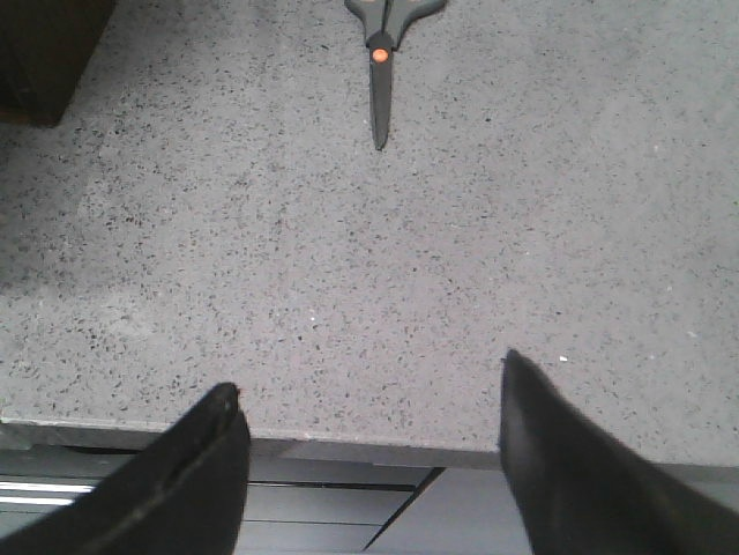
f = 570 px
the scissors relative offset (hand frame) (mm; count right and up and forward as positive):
(+9, +81, +337)
